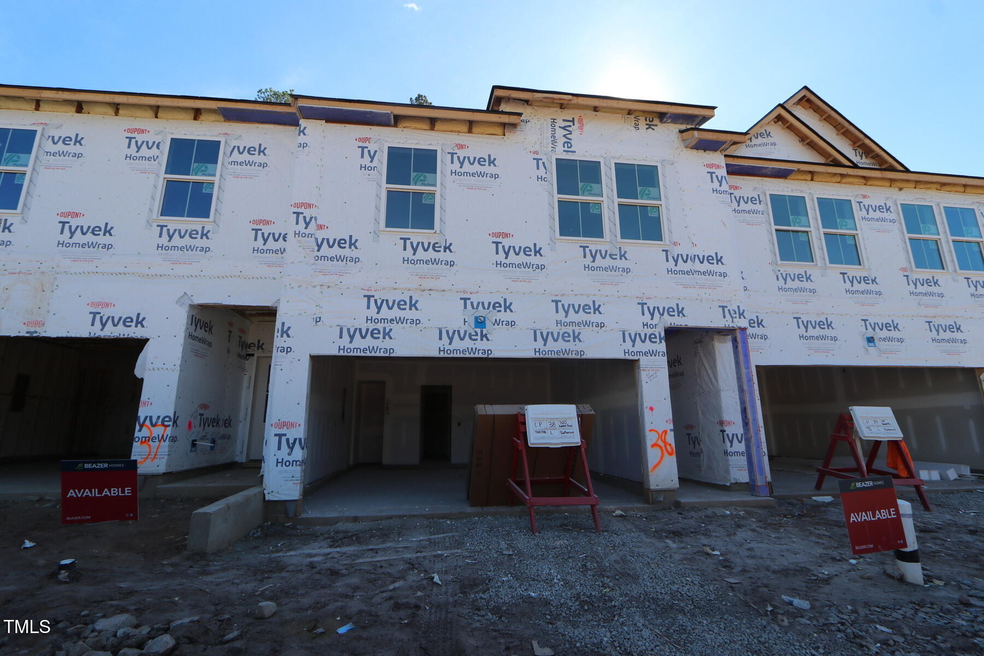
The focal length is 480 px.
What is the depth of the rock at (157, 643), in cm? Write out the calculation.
Endpoints: (142, 652), (175, 639)
Actual span ≈ 23.5 cm
Span in pixels = √((175 - 142)² + (652 - 639)²) = 35 px
Depth = focal length · actual span / span in pixels = 480 · 23.5 / 35 = 322.3 cm
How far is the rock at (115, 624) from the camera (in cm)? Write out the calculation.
Endpoints: (93, 628), (136, 618)
Actual span ≈ 31.9 cm
Span in pixels = √((136 - 93)² + (628 - 618)²) = 44 px
Depth = focal length · actual span / span in pixels = 480 · 31.9 / 44 = 348.0 cm
